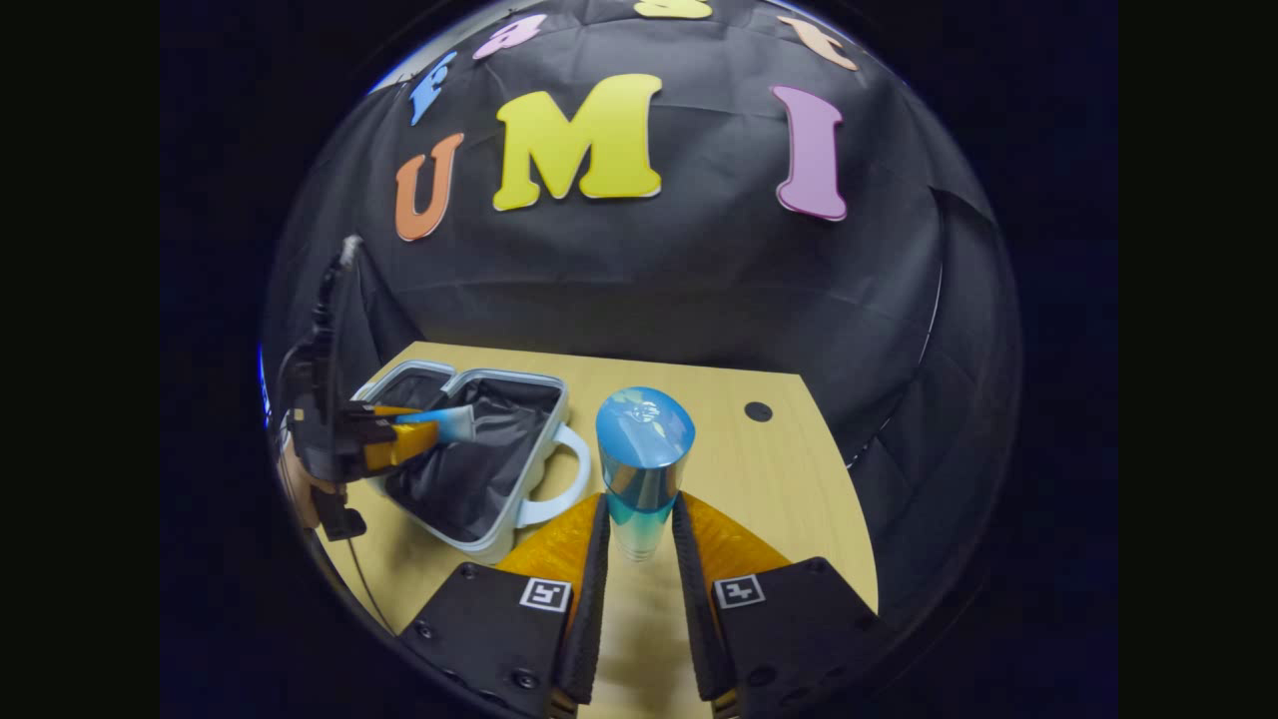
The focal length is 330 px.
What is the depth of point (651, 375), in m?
0.682
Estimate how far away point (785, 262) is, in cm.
59.3
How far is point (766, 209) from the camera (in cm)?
53.1
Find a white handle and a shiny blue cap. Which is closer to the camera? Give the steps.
White handle: pixel (534, 510), depth ≈ 36.3 cm
Shiny blue cap: pixel (645, 430), depth ≈ 9.9 cm
Comparison: 9.9 < 36.3
Answer: shiny blue cap
